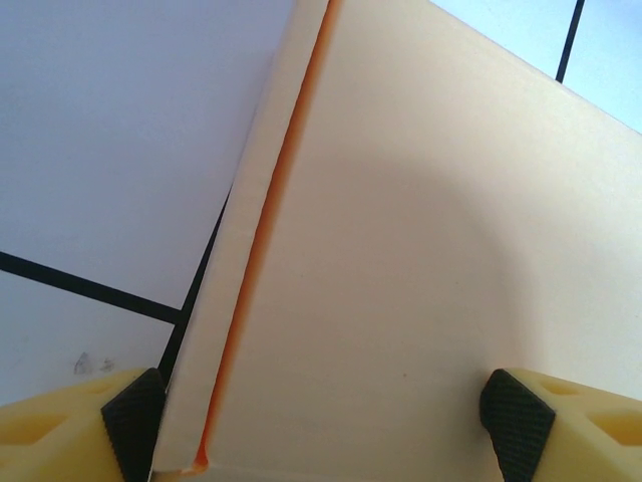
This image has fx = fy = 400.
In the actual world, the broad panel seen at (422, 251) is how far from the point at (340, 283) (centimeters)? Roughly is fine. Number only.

2

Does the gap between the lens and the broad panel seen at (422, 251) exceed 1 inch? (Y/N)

Y

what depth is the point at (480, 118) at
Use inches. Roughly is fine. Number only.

4

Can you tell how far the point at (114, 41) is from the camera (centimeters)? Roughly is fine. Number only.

10

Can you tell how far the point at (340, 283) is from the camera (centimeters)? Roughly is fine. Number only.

8

